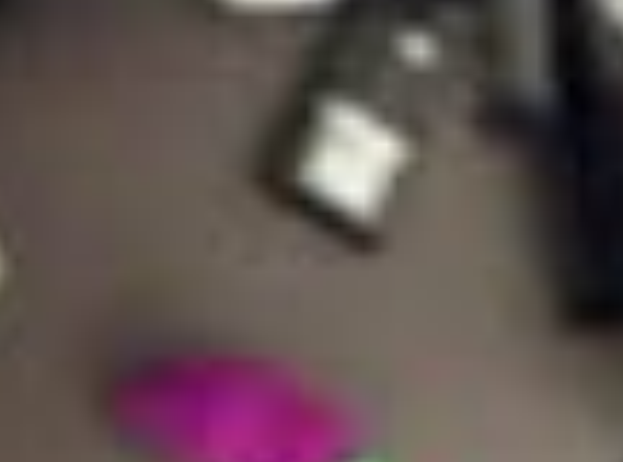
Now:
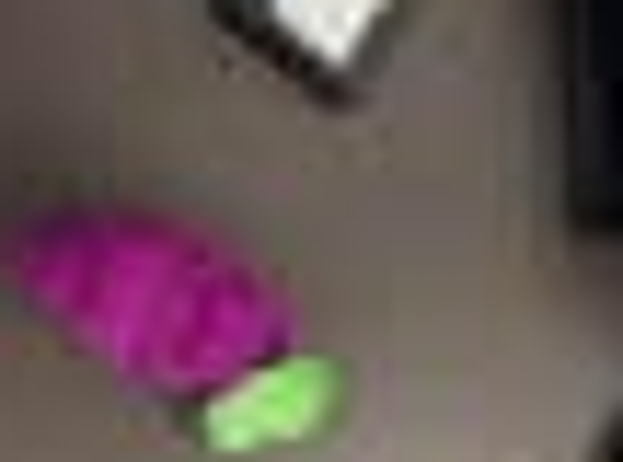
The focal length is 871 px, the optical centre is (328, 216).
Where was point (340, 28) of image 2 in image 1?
[362, 184]
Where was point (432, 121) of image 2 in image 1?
[443, 251]
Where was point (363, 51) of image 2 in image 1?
[382, 201]
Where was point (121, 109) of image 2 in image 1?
[193, 274]
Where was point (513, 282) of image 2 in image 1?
[521, 380]
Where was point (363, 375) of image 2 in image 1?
out of view
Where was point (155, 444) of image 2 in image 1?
out of view
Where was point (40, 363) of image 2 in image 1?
out of view
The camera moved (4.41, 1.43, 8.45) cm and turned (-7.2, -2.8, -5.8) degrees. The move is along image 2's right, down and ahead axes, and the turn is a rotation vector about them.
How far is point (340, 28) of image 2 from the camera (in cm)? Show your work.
Match in image 1: (362, 184)
Lens distortion: small
Corrected for the turn = (362, 184) rotated by (7.2, 2.8, 5.8) degrees = (414, 79)
Shift in x = 414 - 340 = 74 px
Pixels from centre = 414 - 328 = 86 px
Depth = (focal length × move right - pixels from centre × move ahead) / shift = (871 × 4.41 - 86 × 8.45) / 74 = (3841.11 - 726.7) / 74 = 3114.41 / 74 = 42.1 cm
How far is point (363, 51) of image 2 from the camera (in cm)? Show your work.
Match in image 1: (382, 201)
Lens distortion: small
Corrected for the turn = (382, 201) rotated by (7.2, 2.8, 5.8) degrees = (432, 98)
Shift in x = 432 - 363 = 69 px
Pixels from centre = 432 - 328 = 104 px
Depth = (focal length × move right - pixels from centre × move ahead) / shift = (871 × 4.41 - 104 × 8.45) / 69 = (3841.11 - 878.8) / 69 = 2962.31 / 69 = 42.9 cm
